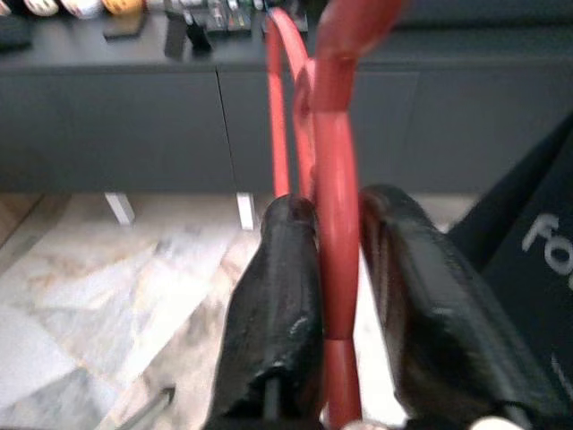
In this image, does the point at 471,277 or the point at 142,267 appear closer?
the point at 471,277

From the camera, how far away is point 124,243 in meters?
1.125

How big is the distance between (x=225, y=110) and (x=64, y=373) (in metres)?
0.716

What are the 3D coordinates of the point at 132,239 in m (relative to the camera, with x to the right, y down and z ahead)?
(-0.498, 0.100, 1.134)

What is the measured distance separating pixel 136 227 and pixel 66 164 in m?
0.364

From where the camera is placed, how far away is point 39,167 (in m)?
0.860

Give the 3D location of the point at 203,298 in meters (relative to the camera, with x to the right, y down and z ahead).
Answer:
(-0.232, 0.247, 0.976)

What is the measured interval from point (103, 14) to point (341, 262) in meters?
1.092

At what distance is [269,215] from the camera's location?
87 millimetres

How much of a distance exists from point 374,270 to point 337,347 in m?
0.020

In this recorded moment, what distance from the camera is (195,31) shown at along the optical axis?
2.296ft

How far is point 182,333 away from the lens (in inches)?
35.54

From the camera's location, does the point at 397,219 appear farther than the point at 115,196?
No

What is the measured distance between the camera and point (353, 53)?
67mm

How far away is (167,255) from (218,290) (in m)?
0.213

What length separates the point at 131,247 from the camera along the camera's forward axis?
1110mm

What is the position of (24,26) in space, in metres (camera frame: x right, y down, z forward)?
(-0.635, -0.434, 0.858)

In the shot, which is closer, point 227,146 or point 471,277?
point 471,277

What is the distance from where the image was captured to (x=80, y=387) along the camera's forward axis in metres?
0.811

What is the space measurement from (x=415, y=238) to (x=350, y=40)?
0.039 meters

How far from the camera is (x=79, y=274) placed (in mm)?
1037
